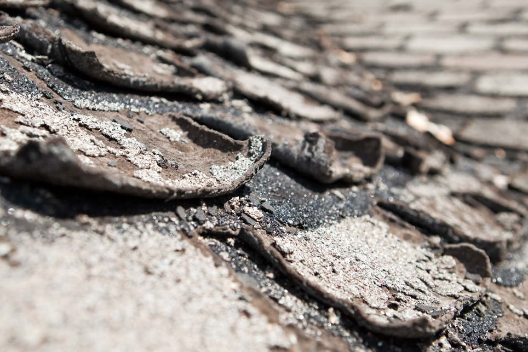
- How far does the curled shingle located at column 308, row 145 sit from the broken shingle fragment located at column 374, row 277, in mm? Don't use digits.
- one hundred thirty millimetres
